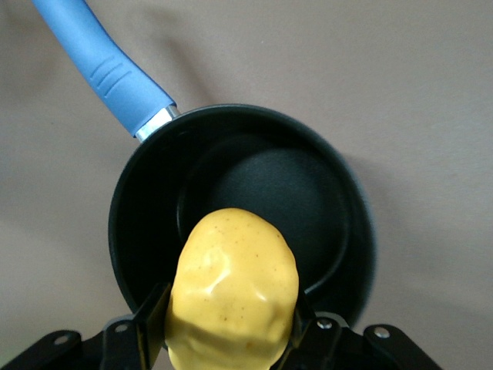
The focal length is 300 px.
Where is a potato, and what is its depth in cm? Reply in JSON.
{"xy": [229, 312], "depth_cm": 12.4}
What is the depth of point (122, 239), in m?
0.204
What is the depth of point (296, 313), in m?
0.125
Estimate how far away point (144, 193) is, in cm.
21.9
